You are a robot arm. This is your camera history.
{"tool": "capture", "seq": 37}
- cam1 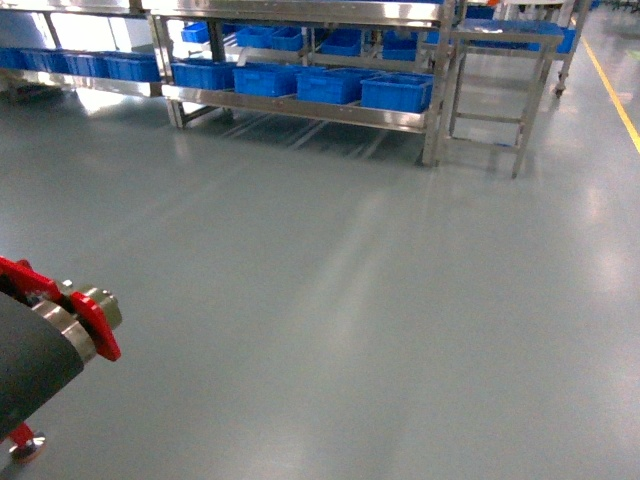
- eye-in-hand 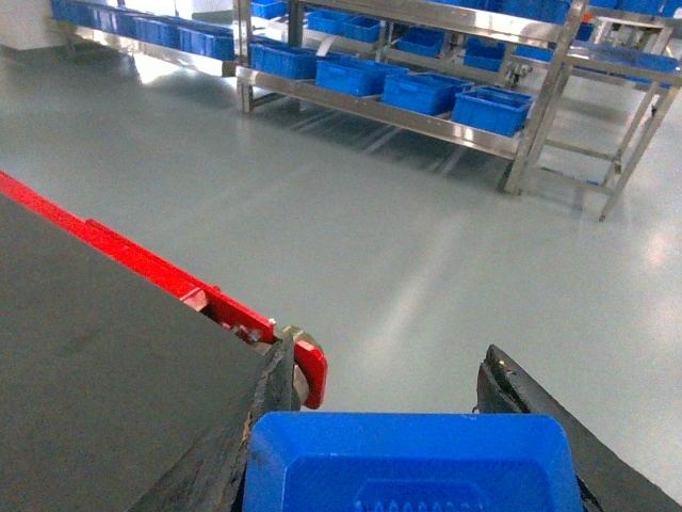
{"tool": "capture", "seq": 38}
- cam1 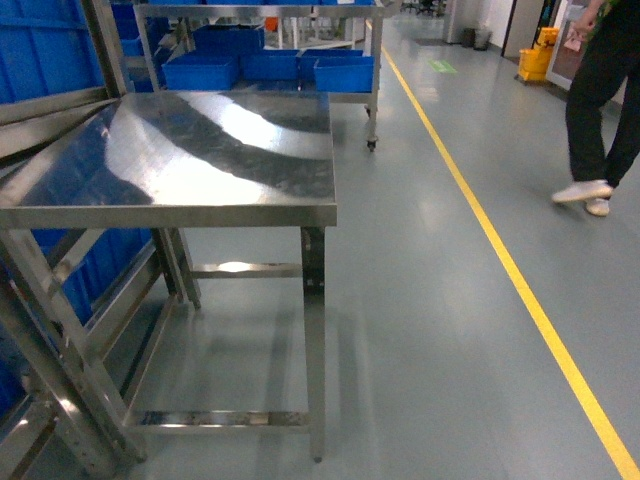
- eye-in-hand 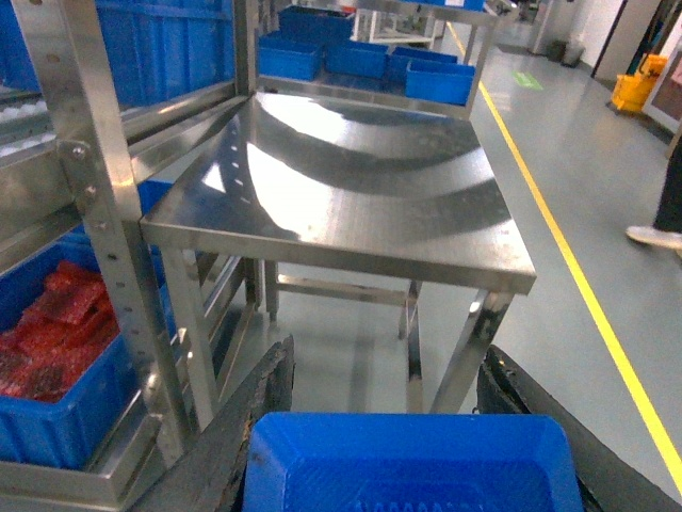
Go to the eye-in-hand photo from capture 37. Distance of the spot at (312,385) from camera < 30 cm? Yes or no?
No
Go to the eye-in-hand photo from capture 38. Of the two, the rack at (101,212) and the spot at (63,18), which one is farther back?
rack at (101,212)
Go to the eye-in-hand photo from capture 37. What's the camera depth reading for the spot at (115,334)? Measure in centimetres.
43.6
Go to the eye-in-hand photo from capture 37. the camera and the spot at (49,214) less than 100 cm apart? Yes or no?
Yes
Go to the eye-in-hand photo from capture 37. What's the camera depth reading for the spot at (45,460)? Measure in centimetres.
33.1
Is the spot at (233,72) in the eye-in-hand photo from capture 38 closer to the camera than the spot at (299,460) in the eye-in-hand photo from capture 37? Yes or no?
No
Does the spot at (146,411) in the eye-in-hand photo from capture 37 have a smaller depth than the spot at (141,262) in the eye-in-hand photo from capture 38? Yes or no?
Yes
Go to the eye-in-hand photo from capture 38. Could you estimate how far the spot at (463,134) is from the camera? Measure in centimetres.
100.6
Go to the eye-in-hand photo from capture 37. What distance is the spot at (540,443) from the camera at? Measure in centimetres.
6.8
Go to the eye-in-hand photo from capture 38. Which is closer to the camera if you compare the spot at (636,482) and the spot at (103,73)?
spot at (636,482)
